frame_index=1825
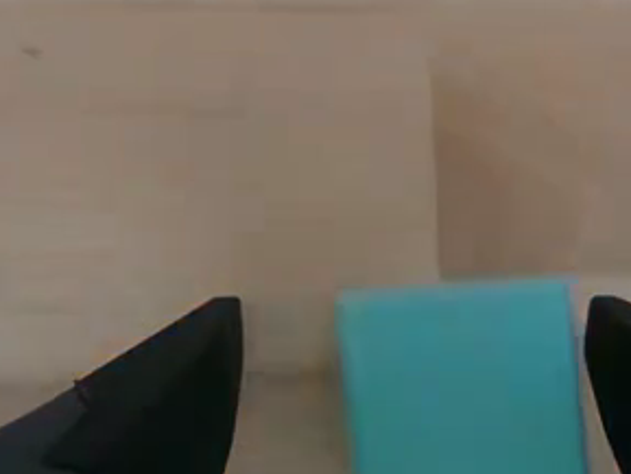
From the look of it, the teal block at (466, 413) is 102 millimetres from the camera.
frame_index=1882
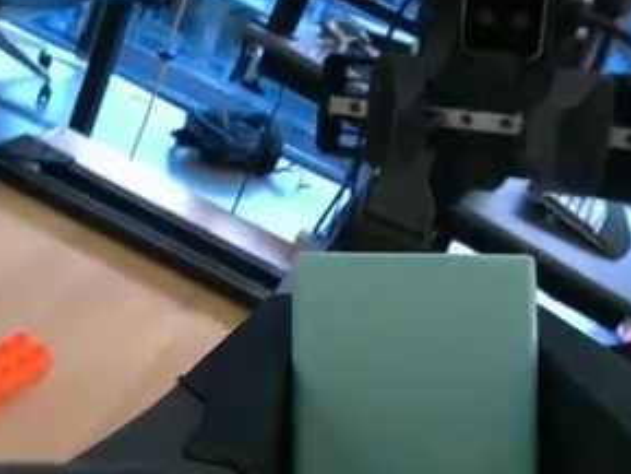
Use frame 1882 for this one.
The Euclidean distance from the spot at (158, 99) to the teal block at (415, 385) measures 3394 millimetres.
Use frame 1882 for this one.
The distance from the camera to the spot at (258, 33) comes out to 1115 millimetres.
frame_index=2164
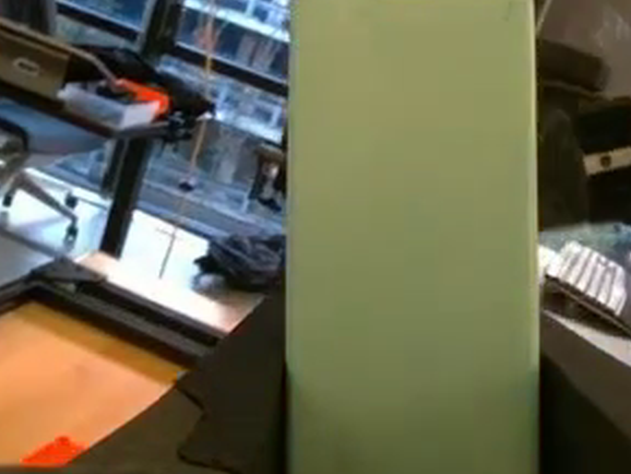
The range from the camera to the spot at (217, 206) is 3650 millimetres.
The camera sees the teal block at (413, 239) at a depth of 87 millimetres.
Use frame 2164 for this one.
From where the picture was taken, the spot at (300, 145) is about 88 millimetres away.
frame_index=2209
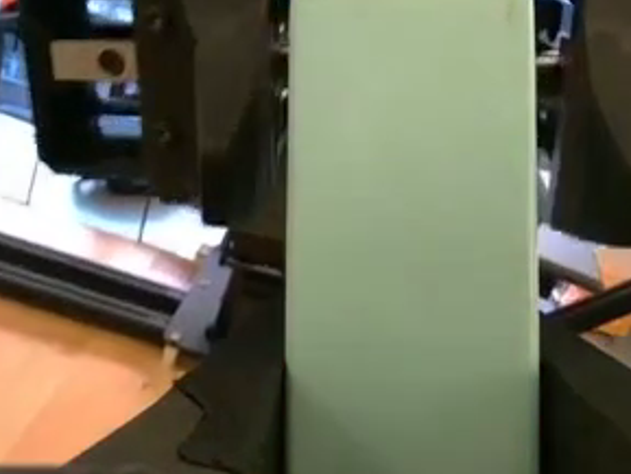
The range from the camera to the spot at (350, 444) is 86 millimetres.
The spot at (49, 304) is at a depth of 613 millimetres.
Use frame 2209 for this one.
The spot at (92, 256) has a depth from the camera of 690 millimetres.
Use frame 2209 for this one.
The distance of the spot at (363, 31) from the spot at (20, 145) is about 3104 millimetres.
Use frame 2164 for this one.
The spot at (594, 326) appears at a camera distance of 1103 millimetres.
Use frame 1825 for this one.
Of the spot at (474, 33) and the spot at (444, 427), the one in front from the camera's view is the spot at (444, 427).
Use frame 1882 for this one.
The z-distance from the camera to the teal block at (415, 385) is 86 millimetres.
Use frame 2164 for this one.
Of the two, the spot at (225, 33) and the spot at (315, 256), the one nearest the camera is the spot at (315, 256).
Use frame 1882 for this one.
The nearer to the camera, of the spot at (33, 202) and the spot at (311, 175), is the spot at (33, 202).
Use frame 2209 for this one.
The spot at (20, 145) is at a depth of 2923 millimetres.
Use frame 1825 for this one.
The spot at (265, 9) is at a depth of 136 millimetres.
